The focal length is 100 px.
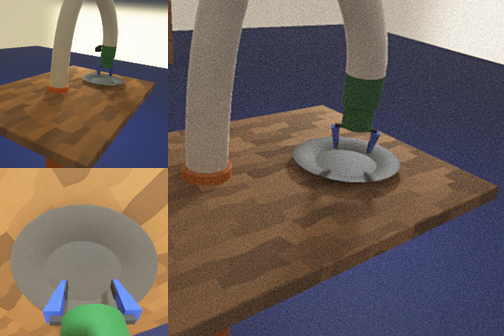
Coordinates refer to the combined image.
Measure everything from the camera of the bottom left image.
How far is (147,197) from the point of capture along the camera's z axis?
12.2cm

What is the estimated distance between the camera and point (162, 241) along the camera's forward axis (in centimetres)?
14.8

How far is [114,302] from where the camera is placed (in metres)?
0.196

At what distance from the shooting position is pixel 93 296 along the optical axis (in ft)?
0.652

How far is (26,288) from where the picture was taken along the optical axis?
0.583ft

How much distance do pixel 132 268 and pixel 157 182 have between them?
0.362 ft

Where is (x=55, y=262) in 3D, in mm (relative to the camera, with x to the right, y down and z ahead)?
(-45, 16, 163)

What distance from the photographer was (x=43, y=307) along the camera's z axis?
20.0 cm

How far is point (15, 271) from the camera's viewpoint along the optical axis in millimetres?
159

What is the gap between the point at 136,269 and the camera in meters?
0.158

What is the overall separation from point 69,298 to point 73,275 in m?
0.058

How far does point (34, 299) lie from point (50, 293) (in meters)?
0.031

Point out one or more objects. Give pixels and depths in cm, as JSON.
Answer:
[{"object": "plate", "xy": [83, 256], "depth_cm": 15.7}]

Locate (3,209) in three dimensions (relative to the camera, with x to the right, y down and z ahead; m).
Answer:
(-0.101, -0.054, 0.131)
